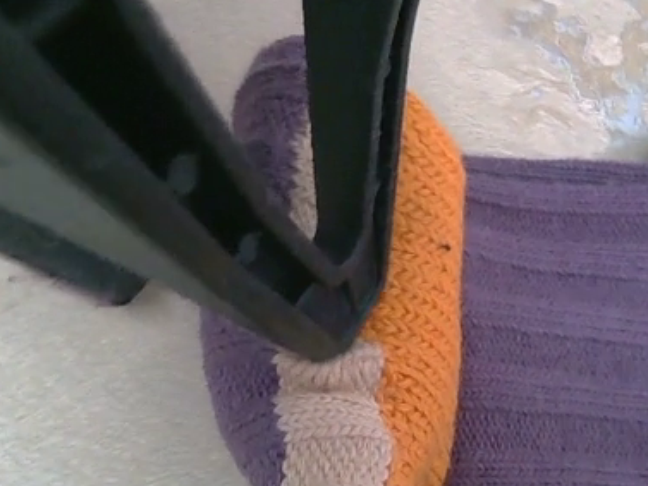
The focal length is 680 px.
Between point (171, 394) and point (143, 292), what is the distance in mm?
18

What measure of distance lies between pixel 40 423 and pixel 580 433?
0.086m

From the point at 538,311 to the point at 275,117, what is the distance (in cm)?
5.7

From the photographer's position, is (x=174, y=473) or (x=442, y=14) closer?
(x=174, y=473)

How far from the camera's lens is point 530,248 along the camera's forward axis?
125 millimetres

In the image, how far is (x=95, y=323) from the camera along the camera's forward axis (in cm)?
10.8

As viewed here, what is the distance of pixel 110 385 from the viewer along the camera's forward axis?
10.4 centimetres

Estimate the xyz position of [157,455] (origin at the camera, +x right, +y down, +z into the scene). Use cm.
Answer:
(-2.5, 3.2, 10.1)

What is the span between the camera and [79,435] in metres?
0.100

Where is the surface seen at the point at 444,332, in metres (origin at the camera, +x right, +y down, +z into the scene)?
(0.017, 0.013, 0.094)

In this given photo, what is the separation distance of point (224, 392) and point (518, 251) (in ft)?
0.211

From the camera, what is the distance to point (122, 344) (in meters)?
0.107

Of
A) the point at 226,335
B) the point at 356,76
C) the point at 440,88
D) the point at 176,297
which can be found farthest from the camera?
the point at 440,88

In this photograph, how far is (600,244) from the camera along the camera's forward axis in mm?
128

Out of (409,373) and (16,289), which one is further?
(16,289)

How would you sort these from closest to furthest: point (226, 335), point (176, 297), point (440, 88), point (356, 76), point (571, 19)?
point (356, 76) → point (226, 335) → point (176, 297) → point (440, 88) → point (571, 19)

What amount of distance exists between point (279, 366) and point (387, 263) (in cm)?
2.0

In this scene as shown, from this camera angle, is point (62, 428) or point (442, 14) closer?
point (62, 428)

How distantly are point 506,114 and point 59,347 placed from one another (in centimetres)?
10.3

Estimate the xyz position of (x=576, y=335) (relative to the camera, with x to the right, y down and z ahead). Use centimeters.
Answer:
(4.5, 1.6, 11.8)

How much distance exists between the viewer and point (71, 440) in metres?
0.099

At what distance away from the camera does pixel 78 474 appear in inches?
3.82

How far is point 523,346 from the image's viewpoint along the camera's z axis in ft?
0.377
